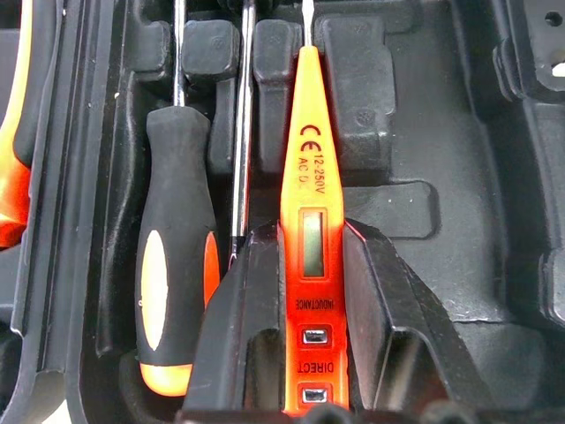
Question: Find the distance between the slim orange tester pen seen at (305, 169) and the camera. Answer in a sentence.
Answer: It's 0.095 m away.

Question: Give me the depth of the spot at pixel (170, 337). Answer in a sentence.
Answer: I'd say 0.090 m.

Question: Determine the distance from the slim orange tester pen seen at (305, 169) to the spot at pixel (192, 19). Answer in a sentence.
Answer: They're about 0.068 m apart.

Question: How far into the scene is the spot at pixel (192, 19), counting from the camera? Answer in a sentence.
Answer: Its depth is about 0.116 m.

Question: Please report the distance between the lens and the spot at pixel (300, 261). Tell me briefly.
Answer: Depth: 0.091 m.

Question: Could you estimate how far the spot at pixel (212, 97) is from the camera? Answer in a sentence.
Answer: I'd say 0.110 m.

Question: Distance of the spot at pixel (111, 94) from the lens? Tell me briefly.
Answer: 0.103 m, roughly.

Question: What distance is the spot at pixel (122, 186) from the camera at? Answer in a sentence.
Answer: Its depth is about 0.102 m.

